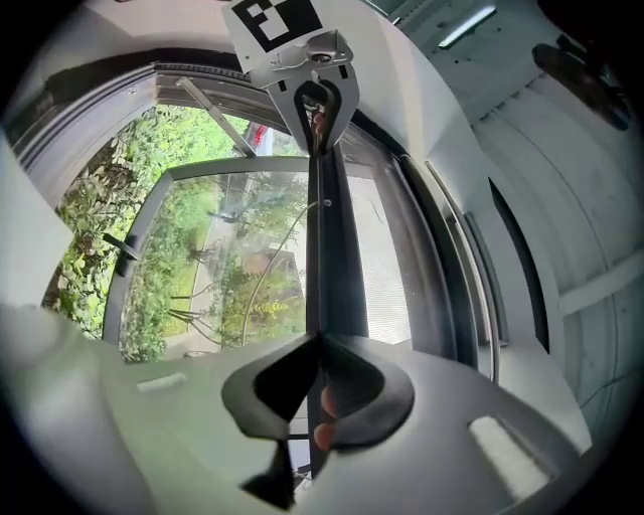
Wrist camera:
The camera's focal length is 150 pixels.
Find the real distance, not the image one, between the surface at (374, 244) and the surface at (391, 184). Report lengths in centimeters.
21.8 cm.
Camera-to-surface at (444, 341) range (centimeters)?
23.7 cm.
Work out how far the surface at (386, 125) is from the camera's viewpoint. Report lengths in centimeters.
34.5 cm.
